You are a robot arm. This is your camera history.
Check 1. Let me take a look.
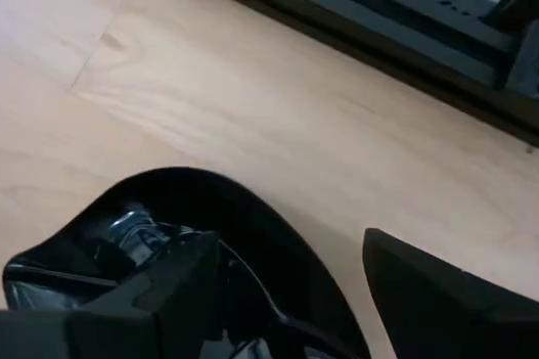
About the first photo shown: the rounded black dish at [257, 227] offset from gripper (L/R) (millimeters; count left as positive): 10
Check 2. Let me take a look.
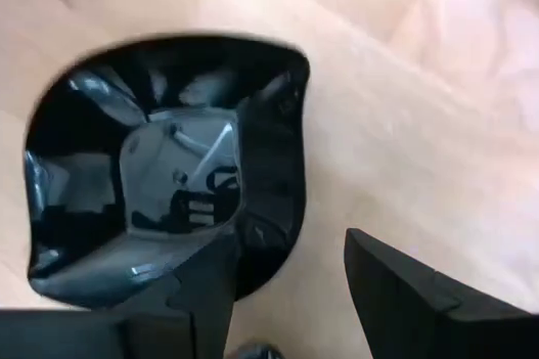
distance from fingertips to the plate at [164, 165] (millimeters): 53
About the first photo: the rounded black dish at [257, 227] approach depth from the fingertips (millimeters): 10
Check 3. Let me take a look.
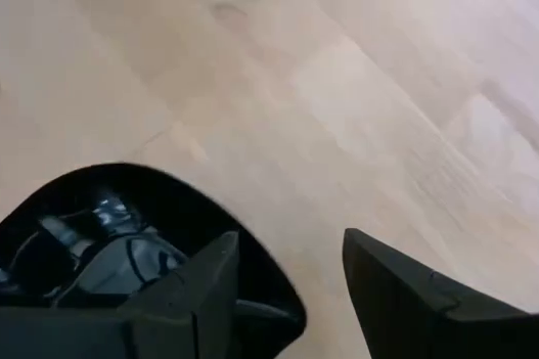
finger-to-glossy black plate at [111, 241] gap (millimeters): 67
